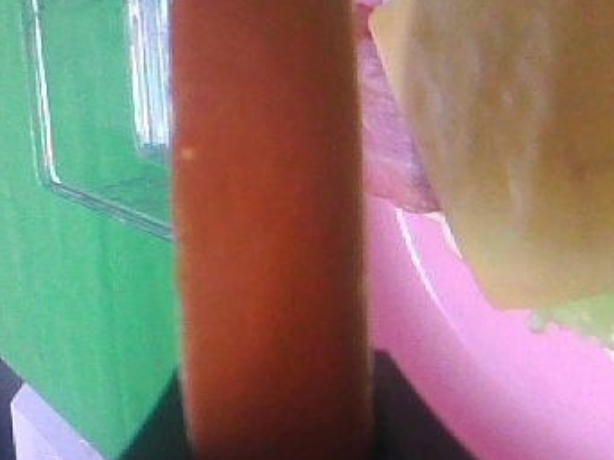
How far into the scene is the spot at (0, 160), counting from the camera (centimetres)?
Approx. 58.7 cm.
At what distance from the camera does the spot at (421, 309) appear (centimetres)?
Approx. 28.0 cm.
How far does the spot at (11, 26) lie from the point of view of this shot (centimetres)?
Approx. 52.4 cm.
